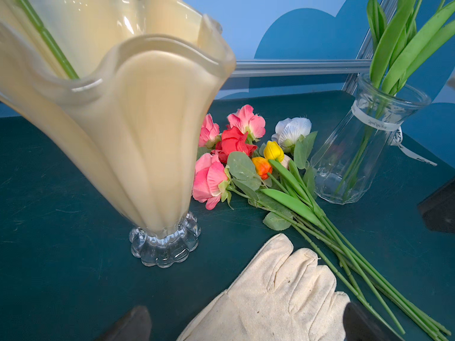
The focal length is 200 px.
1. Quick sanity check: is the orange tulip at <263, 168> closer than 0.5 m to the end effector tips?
Yep.
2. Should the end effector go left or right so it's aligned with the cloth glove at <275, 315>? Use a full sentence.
Relative to the end effector, the cloth glove at <275, 315> falls on the right.
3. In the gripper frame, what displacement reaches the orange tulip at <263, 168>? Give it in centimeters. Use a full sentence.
Go 2.7 cm to the right, 3.2 cm down and 25.3 cm forward.
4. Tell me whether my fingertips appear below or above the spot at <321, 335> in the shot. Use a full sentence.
The fingertips appear above the spot at <321, 335> in the shot.
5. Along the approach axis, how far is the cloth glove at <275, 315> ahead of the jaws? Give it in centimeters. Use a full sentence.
Along where the gripper points, the separation between its tips and the cloth glove at <275, 315> is 8.3 cm.
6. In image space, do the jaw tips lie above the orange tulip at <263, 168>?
Nope.
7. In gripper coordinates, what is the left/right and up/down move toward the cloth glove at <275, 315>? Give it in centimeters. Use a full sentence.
The gripper should go 3.2 cm to the right and 13.6 cm down.
